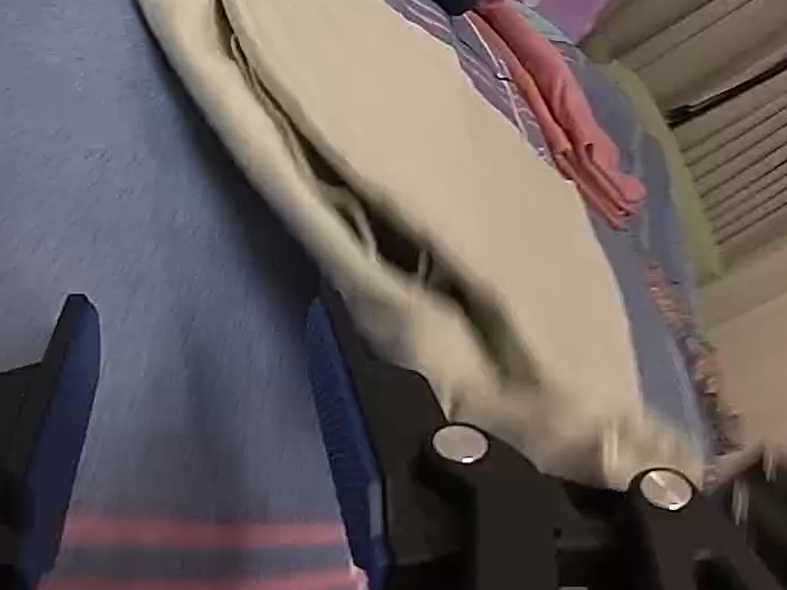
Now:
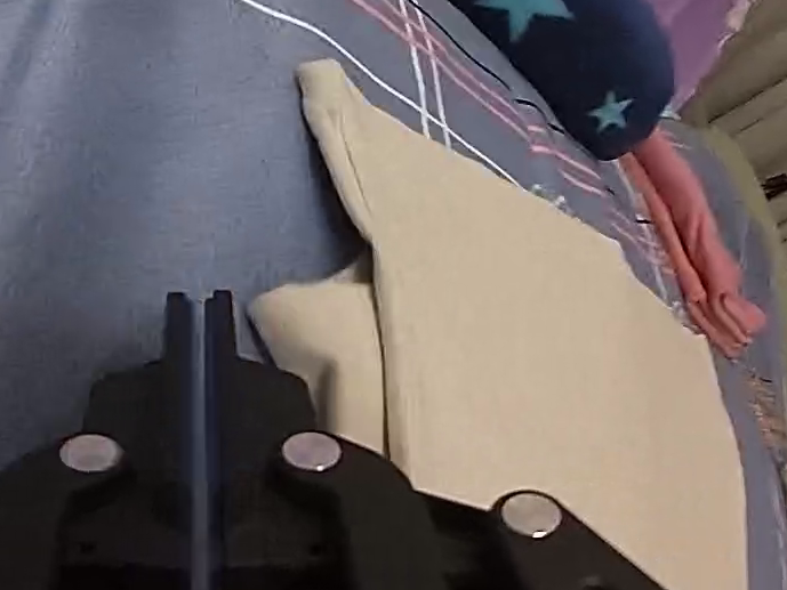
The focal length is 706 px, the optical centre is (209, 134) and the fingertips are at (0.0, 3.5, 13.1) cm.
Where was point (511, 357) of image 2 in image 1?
[325, 44]
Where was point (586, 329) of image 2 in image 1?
[410, 77]
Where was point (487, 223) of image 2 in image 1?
out of view
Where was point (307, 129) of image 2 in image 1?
out of view
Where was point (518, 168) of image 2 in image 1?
out of view
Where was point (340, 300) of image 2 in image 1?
out of view
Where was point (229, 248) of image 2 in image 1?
out of view
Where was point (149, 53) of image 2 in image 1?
out of view
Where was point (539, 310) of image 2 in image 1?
[358, 39]
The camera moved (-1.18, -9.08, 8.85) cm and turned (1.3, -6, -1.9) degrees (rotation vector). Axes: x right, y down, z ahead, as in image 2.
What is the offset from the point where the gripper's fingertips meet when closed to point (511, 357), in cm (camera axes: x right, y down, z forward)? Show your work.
In image 1: (325, 44)
Lens distortion: too large to triangulate
Depth by eye ≈ 18.0 cm
Right of the camera ≈ 8.6 cm
Down from the camera ≈ 6.3 cm
Offset = (right, down, depth) − fingertips = (8.6, 6.3, 18.0) − (0.0, 3.5, 13.1) = (8.6, 2.8, 4.9) cm
Between the fingers? no
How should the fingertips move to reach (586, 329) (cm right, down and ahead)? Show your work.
In image 1: (410, 77)
Lens distortion: too large to triangulate
Depth by eye ≈ 23.4 cm
Right of the camera ≈ 14.4 cm
Down from the camera ≈ 7.4 cm
Offset = (right, down, depth) − fingertips = (14.4, 7.4, 23.4) − (0.0, 3.5, 13.1) = (14.4, 3.9, 10.3) cm
Between the fingers? no
